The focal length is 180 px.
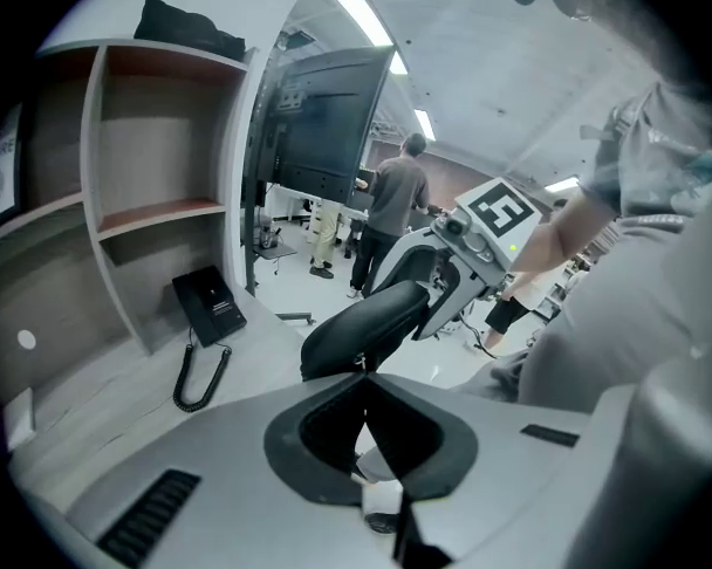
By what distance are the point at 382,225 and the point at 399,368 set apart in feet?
3.91

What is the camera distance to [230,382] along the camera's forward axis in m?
0.28

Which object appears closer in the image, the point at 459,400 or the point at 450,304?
the point at 459,400

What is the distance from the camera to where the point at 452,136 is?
2820mm

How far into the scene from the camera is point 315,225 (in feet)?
9.07

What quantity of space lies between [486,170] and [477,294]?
5.18 m

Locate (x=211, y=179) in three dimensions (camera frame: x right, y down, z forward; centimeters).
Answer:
(-33.0, -23.9, 30.5)

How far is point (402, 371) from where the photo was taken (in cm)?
129.6

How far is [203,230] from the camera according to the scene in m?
0.37

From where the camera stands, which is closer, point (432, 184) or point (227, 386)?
point (227, 386)

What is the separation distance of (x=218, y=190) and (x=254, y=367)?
1.276 ft

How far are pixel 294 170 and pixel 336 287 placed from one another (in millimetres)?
1441

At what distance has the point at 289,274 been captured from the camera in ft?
6.69

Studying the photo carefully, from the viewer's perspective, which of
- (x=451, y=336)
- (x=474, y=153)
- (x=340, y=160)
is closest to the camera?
(x=340, y=160)

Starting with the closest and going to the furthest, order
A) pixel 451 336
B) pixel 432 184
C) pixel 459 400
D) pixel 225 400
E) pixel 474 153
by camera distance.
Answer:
pixel 459 400 < pixel 225 400 < pixel 451 336 < pixel 474 153 < pixel 432 184

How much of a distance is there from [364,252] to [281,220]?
9.126 ft

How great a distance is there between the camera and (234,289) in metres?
0.42

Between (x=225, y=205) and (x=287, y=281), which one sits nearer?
(x=225, y=205)

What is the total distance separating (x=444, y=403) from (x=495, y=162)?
5.05 metres

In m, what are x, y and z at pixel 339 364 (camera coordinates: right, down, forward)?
(-0.011, 0.052, 0.108)

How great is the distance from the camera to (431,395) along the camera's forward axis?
0.07 meters

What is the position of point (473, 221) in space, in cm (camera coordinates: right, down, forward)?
(12.2, -6.6, 15.7)

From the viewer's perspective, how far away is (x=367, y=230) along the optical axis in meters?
1.56
